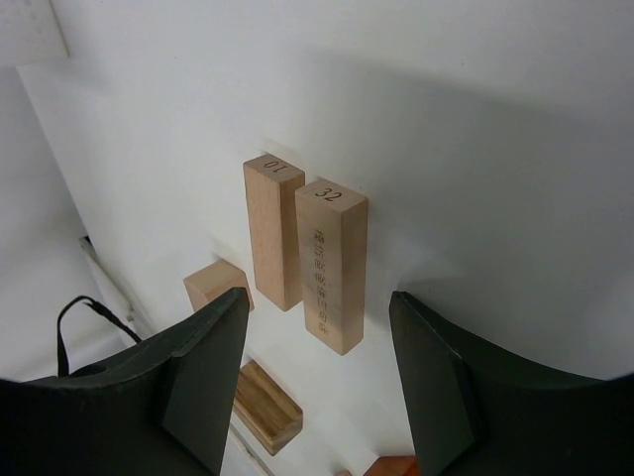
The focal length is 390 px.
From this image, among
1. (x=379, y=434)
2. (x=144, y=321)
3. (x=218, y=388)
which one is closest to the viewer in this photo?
(x=218, y=388)

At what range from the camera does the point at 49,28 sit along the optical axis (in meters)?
0.31

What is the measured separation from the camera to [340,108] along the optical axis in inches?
5.16

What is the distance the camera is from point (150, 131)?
0.26 metres

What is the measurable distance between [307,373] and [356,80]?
0.591ft

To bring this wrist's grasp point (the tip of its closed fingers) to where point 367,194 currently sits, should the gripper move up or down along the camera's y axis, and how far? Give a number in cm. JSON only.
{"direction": "up", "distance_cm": 3.9}

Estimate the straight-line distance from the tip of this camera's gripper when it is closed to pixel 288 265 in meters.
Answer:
0.04

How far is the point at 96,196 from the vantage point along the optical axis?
48.0 cm

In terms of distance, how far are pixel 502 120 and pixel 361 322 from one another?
0.10 m

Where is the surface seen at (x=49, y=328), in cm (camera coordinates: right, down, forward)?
(-58.2, 18.2, 81.4)

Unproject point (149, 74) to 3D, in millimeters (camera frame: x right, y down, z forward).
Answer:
(-103, -99, 227)

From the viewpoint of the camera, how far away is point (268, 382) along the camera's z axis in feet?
0.96

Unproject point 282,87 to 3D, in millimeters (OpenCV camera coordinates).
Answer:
(-16, -59, 147)

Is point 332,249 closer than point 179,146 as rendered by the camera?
Yes

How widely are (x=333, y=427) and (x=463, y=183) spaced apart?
19.7 cm

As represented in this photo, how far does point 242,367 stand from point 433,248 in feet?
0.81

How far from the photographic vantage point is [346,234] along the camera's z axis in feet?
0.45

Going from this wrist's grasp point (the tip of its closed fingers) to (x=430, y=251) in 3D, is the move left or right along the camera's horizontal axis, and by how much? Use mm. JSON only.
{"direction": "right", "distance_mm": 38}

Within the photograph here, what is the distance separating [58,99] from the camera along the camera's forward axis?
0.41 m

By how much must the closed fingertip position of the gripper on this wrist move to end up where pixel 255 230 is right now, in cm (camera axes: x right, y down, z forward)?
(-2.9, -2.7, 3.2)

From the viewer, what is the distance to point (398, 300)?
132 mm

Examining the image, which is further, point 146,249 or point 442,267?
point 146,249

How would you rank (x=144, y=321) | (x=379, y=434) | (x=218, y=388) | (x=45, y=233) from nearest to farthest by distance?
(x=218, y=388), (x=379, y=434), (x=144, y=321), (x=45, y=233)

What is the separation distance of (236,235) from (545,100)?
181 mm

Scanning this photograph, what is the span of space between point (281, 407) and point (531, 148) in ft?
0.81

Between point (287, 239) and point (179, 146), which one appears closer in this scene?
point (287, 239)

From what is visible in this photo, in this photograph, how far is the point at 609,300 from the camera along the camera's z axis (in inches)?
3.71
